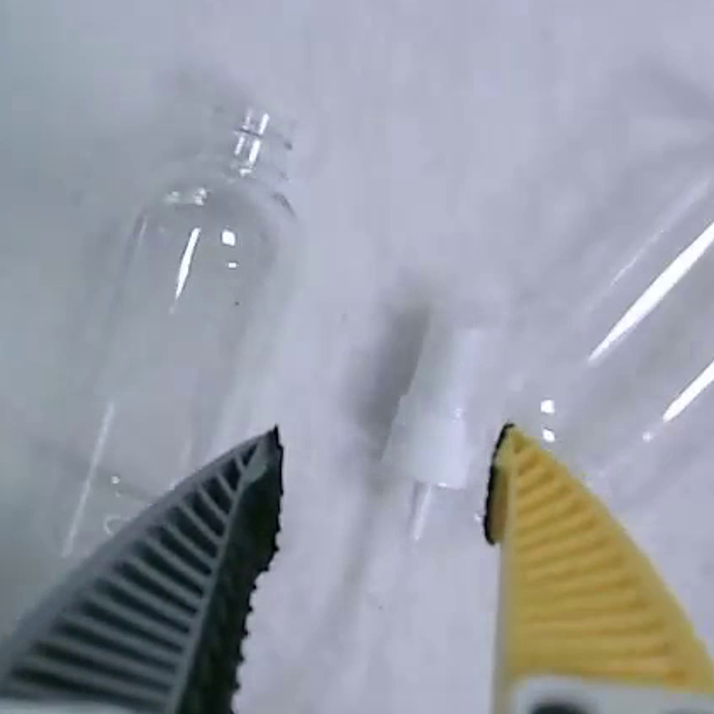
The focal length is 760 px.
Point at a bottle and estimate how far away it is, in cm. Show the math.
Location: (192, 290)
Opposite edges: (100, 309), (248, 364)
Apparent span = √((248 - 100)² + (364 - 309)²) = 158 px
True span ≈ 4.3 cm
Depth = focal length × true span / apparent span = 760 × 4.3 / 158 = 20.7 cm
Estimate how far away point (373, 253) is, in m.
0.198
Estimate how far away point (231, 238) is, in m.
0.202
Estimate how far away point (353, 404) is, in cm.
20.3
